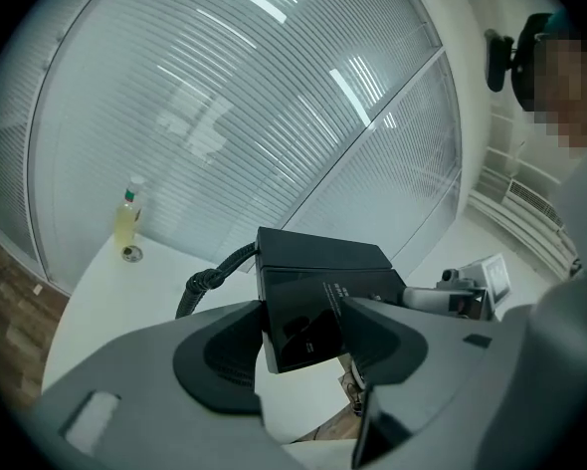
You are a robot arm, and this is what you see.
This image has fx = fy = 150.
Work out how far point <342, 286> is from the camera's viewpoint. No need to be exact. Say it as you would aloud.
Answer:
four inches
Guess how far the telephone near <317, 287> is from the lens. No need to be exact. Say it as you would aloud.
Answer:
four inches
Figure out whether point <430, 159> or point <420, 125> is nearer the camera.
Answer:
point <420, 125>
Point <386, 163> vs point <214, 178>, which is nearer the lens?
Answer:
point <214, 178>
